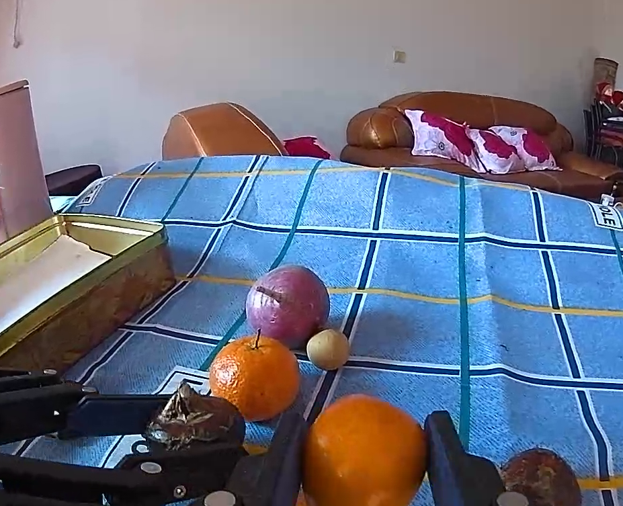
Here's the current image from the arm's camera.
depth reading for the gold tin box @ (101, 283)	27.0 centimeters
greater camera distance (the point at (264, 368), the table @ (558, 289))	The table @ (558, 289)
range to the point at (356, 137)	262.6 centimeters
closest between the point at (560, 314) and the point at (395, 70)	The point at (560, 314)
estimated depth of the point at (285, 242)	37.9 centimeters
